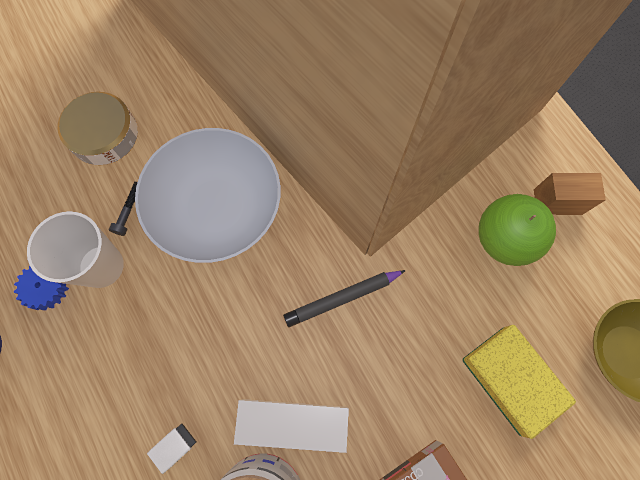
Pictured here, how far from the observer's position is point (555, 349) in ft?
1.731

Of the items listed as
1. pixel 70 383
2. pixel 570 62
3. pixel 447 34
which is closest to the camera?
pixel 447 34

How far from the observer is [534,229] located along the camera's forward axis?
0.491 meters

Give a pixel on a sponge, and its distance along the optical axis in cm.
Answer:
(519, 381), 49.0 cm

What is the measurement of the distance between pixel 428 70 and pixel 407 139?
2.56 inches

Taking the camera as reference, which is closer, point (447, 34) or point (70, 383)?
point (447, 34)

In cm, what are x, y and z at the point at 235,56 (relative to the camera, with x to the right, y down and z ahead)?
(-8.0, -17.4, 45.4)

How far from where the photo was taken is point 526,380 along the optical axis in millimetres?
490

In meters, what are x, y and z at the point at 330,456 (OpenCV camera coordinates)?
(0.011, 0.224, 0.495)

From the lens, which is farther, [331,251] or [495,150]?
[495,150]

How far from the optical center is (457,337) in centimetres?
53.1

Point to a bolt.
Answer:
[124, 213]

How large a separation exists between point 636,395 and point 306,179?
1.355 ft

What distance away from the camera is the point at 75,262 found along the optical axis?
1.764 ft

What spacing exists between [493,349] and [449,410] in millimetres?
80

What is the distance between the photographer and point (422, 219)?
1.869ft

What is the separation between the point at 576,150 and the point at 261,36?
432mm

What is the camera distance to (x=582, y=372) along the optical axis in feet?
1.708

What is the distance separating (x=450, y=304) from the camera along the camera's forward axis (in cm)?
54.1
